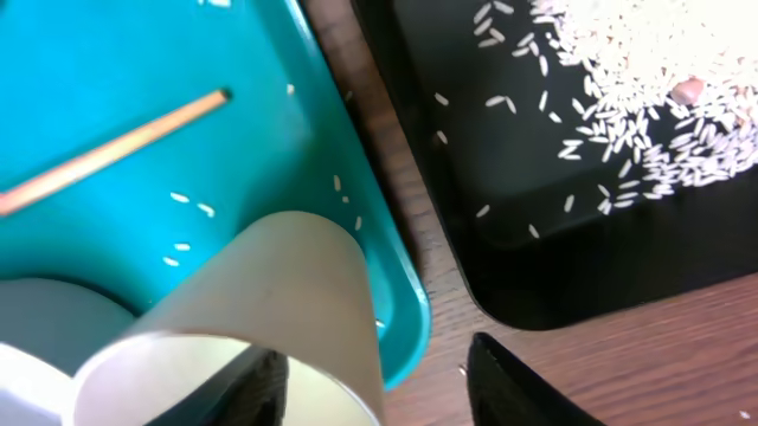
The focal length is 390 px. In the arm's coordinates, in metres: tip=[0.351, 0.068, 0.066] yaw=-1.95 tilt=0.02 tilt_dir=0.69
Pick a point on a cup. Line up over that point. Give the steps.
Cup: at (272, 295)
Going straight down, the gripper lands at: (374, 352)
Offset right in the image ≈ -0.025 m
Offset up in the image ≈ 0.012 m
Image right, in the arm's axes = (cos(yaw), sin(yaw)) = (cos(-1.95), sin(-1.95)) = (-0.370, -0.929)
Image up, in the arm's axes = (-sin(yaw), cos(yaw)) = (0.929, -0.370)
Move = offset right × image right + offset up × image up = -0.025 × (-0.370, -0.929) + 0.012 × (0.929, -0.370) = (0.020, 0.019) m
New position = tip + move = (0.351, 0.068) + (0.020, 0.019) = (0.371, 0.087) m
Length of the move = √(0.020² + 0.019²) = 0.028 m
Lined up before moving (within 0.02 m)? 0.028 ≥ 0.02, so no
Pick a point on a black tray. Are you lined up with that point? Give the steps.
Black tray: at (569, 247)
Going straight down, the gripper lands at: (374, 352)
Offset right in the image ≈ 0.077 m
Offset up in the image ≈ -0.007 m (measured parallel to the ground, though from here the point appears above the landing spot)
Image right, in the arm's axes = (cos(yaw), sin(yaw)) = (cos(-1.95), sin(-1.95)) = (-0.370, -0.929)
Image up, in the arm's axes = (-sin(yaw), cos(yaw)) = (0.929, -0.370)
Move = offset right × image right + offset up × image up = 0.077 × (-0.370, -0.929) + (-0.007) × (0.929, -0.370) = (-0.035, -0.069) m
New position = tip + move = (0.351, 0.068) + (-0.035, -0.069) = (0.316, -0.001) m
Length of the move = √((-0.035)² + (-0.069)²) = 0.077 m
Lined up (within 0.02 m)? 0.077 ≥ 0.02, so no
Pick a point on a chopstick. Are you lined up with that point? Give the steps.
Chopstick: at (113, 149)
Going straight down, the gripper lands at: (374, 352)
Offset right in the image ≈ -0.101 m
Offset up in the image ≈ 0.033 m
Image right, in the arm's axes = (cos(yaw), sin(yaw)) = (cos(-1.95), sin(-1.95)) = (-0.370, -0.929)
Image up, in the arm's axes = (-sin(yaw), cos(yaw)) = (0.929, -0.370)
Move = offset right × image right + offset up × image up = -0.101 × (-0.370, -0.929) + 0.033 × (0.929, -0.370) = (0.068, 0.082) m
New position = tip + move = (0.351, 0.068) + (0.068, 0.082) = (0.419, 0.150) m
Length of the move = √(0.068² + 0.082²) = 0.107 m
Lined up (within 0.02 m)? 0.107 ≥ 0.02, so no
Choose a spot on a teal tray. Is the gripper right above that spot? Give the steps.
Teal tray: at (143, 59)
Going straight down, the gripper lands at: (374, 352)
Offset right in the image ≈ -0.083 m
Offset up in the image ≈ 0.065 m
Image right, in the arm's axes = (cos(yaw), sin(yaw)) = (cos(-1.95), sin(-1.95)) = (-0.370, -0.929)
Image up, in the arm's axes = (-sin(yaw), cos(yaw)) = (0.929, -0.370)
Move = offset right × image right + offset up × image up = -0.083 × (-0.370, -0.929) + 0.065 × (0.929, -0.370) = (0.091, 0.053) m
New position = tip + move = (0.351, 0.068) + (0.091, 0.053) = (0.442, 0.121) m
Length of the move = √(0.091² + 0.053²) = 0.105 m
Lined up (within 0.02 m)? 0.105 ≥ 0.02, so no
